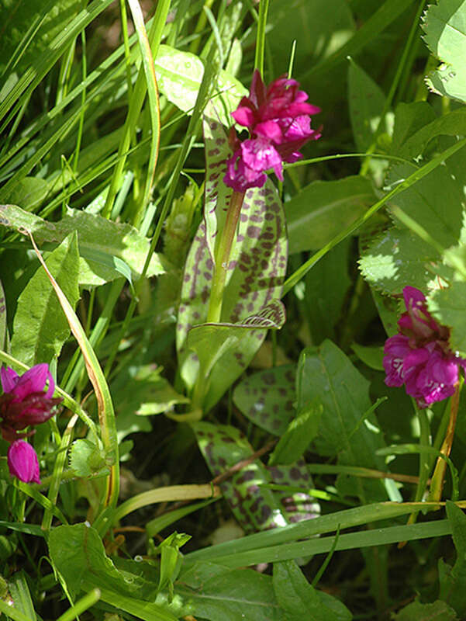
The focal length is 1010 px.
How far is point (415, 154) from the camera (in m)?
0.35
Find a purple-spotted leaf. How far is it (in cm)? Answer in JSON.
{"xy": [242, 267], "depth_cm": 35.4}
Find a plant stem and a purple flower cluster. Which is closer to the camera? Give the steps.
Plant stem: pixel (224, 259), depth ≈ 32.4 cm
Purple flower cluster: pixel (268, 131), depth ≈ 28.3 cm
Depths: 28.3 < 32.4
Closer: purple flower cluster
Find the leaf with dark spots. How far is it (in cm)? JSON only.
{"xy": [243, 481], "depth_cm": 35.2}
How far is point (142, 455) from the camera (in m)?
0.40
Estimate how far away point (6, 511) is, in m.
0.33
